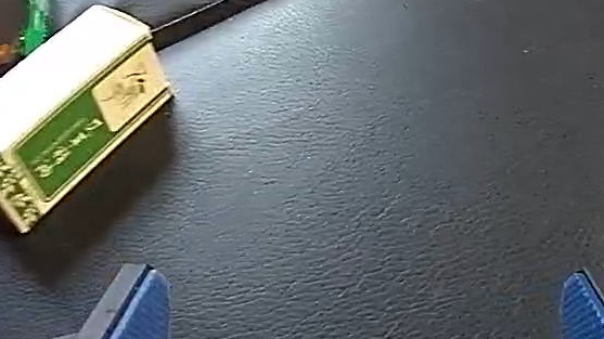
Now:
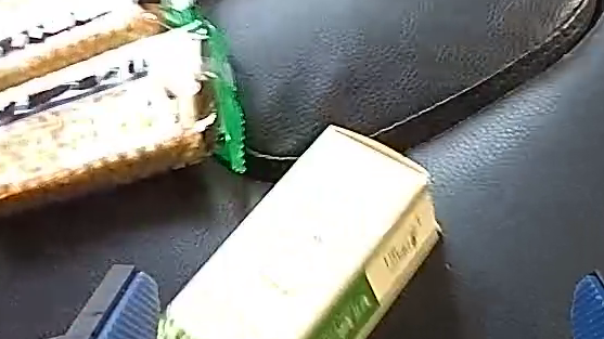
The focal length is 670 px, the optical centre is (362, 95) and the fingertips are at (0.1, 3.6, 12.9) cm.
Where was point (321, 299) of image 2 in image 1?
[56, 104]
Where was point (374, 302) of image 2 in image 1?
[106, 129]
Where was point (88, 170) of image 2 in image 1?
out of view
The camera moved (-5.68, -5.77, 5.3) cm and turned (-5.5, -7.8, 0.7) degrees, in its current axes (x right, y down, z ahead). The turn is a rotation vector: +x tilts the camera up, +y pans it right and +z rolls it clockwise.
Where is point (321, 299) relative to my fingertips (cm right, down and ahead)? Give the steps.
In image 1: (56, 104)
Lens distortion: noticeable, but triangulation still works here
With the camera's turn undone = (56, 104) rotated by (5.5, 7.8, -0.7) degrees = (159, 44)
Parallax in y = 44 - 299 = -255 px
Pixels from centre = 44 - 95 = -51 px
Depth = (focal length · move down - pixels from centre · move ahead) / parallax = (670 · (-5.77) - (-51) · 5.3) / (-255) = (-3865.9 - (-270.3)) / (-255) = -3595.6 / (-255) = 14.1 cm
Right of the camera = (x - centre x) · depth / focal length = (321 - 362) · 14.1 / 670 = -0.9 cm
Down from the camera = (y - centre y) · depth / focal length = (299 - 95) · 14.1 / 670 = 4.3 cm
Offset = (right, down, depth) - fingertips = (-0.9, 4.3, 14.1) - (0.1, 3.6, 12.9) = (-1.0, 0.7, 1.2) cm
If I closed now, would that point be between the fingertips? maybe
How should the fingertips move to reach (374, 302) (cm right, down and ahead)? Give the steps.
In image 1: (106, 129)
Lens distortion: noticeable, but triangulation still works here
With the camera's turn undone = (106, 129) rotated by (5.5, 7.8, -0.7) degrees = (206, 67)
Parallax in y = 67 - 302 = -235 px
Pixels from centre = 67 - 95 = -28 px
Depth = (focal length · move down - pixels from centre · move ahead) / parallax = (670 · (-5.77) - (-28) · 5.3) / (-235) = (-3865.9 - (-148.4)) / (-235) = -3717.5 / (-235) = 15.8 cm
Right of the camera ≈ 0.3 cm
Down from the camera ≈ 5.1 cm
Offset = (right, down, depth) - fingertips = (0.3, 5.1, 15.8) - (0.1, 3.6, 12.9) = (0.2, 1.5, 2.9) cm
If I closed now, would that point be between the fingertips? no
